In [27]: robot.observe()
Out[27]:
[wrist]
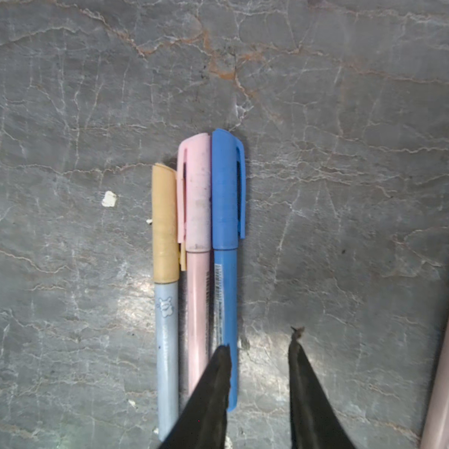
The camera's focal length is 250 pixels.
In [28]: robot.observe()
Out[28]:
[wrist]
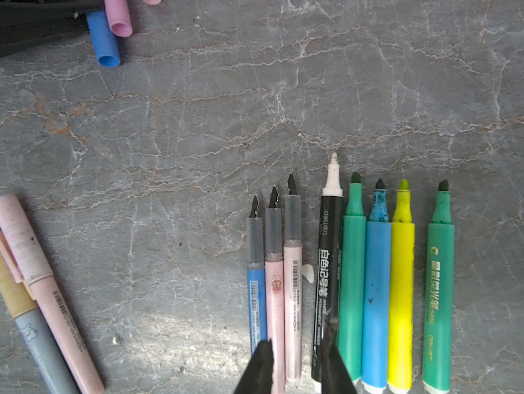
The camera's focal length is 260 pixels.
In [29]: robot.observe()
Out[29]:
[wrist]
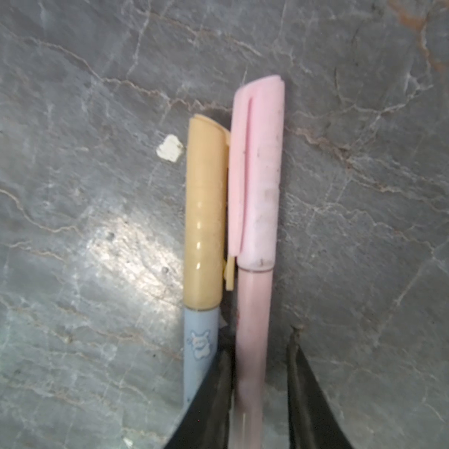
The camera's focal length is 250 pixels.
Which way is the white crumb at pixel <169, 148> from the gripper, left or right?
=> Left.
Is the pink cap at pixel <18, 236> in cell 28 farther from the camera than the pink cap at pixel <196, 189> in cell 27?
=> Yes.
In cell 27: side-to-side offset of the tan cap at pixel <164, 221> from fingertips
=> Left by 46 millimetres.
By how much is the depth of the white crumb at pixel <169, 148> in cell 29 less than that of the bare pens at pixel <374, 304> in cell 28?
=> 70 millimetres.
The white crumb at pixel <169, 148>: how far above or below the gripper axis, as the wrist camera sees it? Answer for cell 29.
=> Up by 67 millimetres.
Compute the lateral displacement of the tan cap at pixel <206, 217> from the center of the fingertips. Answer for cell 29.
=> Left by 15 millimetres.
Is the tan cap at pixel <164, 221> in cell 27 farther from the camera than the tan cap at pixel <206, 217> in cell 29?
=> Yes.
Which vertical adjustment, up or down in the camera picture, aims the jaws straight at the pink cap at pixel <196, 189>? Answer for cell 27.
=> Up.
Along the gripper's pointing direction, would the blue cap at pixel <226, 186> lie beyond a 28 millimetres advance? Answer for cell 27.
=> Yes.
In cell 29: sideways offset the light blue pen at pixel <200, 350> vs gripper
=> Left by 18 millimetres.
